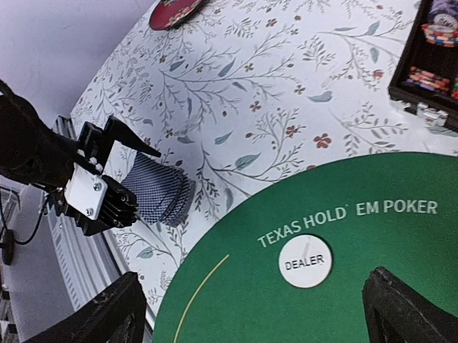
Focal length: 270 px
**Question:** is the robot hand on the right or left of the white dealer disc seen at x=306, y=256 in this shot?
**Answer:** left

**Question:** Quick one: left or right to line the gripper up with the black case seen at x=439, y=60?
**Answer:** right

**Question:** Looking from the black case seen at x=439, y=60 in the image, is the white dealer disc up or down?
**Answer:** down

